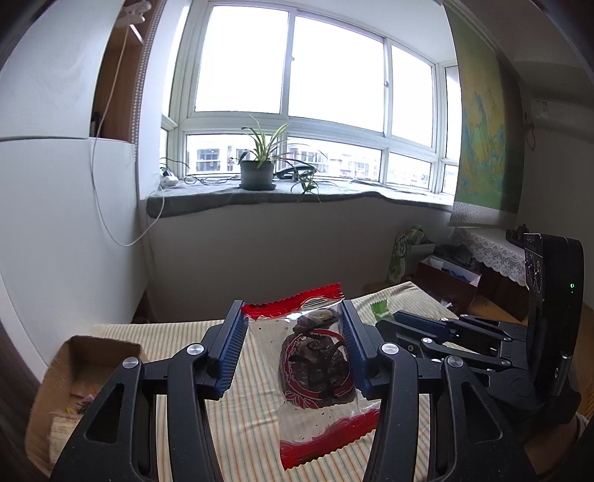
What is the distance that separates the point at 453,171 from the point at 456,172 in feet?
0.105

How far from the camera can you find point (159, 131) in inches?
30.69

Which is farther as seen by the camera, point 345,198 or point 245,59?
point 245,59

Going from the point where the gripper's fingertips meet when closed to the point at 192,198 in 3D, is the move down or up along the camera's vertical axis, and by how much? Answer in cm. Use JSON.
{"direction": "up", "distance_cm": 19.4}

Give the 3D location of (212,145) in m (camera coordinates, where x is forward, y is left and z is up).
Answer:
(1.319, 0.521, 0.659)

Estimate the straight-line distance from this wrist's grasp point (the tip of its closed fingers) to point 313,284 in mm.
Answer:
824

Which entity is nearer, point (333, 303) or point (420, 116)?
point (333, 303)

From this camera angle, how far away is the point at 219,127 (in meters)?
1.262

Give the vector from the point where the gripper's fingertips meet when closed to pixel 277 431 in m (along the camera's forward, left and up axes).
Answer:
(0.085, 0.020, -0.195)

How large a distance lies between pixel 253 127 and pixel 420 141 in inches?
59.46

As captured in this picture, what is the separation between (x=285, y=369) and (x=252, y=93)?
1.597 m

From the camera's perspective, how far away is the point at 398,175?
1795mm

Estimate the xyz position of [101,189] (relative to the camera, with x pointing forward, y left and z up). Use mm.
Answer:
(389, 456, 136)

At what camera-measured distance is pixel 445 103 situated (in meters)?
1.583

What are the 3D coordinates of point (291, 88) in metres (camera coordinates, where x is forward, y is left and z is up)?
(1.308, 0.010, 1.098)

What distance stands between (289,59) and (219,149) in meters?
0.814

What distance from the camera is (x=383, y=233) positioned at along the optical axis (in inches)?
38.69

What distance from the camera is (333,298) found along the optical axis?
11.0cm

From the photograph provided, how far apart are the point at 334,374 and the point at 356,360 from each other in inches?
0.67

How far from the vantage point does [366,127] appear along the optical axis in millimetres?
1576

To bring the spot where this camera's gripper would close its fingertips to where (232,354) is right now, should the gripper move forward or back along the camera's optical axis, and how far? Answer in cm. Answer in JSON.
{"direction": "back", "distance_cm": 4.6}

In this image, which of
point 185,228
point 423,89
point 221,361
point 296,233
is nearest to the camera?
point 221,361

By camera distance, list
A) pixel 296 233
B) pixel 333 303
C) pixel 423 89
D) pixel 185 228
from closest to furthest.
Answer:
pixel 333 303
pixel 185 228
pixel 296 233
pixel 423 89

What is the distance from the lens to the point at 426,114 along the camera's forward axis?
163.7cm

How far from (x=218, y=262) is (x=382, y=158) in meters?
1.561

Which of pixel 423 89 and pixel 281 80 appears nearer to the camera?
pixel 281 80

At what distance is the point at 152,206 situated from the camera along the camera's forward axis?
25.72 inches
